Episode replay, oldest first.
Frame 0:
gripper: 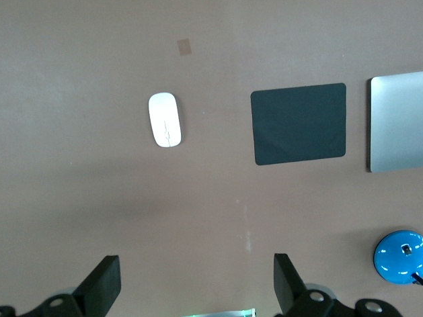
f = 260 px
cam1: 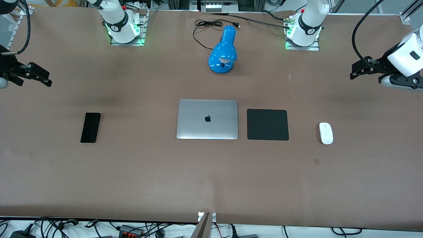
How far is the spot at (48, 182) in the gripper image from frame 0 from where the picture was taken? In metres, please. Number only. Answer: 0.574
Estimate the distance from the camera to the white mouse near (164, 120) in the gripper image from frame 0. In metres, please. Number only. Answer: 0.545
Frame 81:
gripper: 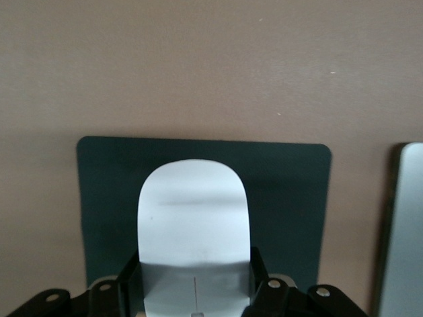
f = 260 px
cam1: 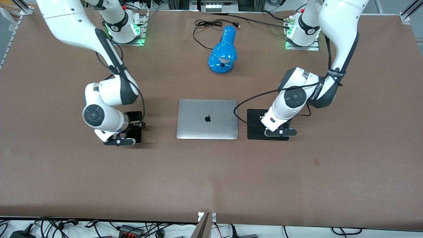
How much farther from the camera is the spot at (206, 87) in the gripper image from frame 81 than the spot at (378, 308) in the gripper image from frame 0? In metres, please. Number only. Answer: 0.113
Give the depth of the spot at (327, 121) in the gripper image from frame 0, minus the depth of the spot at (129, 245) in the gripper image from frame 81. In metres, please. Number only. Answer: 0.339
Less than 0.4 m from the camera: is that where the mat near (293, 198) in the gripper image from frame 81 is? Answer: Yep
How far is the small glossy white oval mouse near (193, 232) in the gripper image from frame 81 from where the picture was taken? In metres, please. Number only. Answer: 0.136
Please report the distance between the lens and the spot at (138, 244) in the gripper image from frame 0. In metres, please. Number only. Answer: 0.612
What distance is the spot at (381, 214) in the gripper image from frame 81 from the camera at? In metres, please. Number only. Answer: 0.217
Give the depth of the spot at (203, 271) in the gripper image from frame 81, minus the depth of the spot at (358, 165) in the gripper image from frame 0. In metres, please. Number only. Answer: -0.456
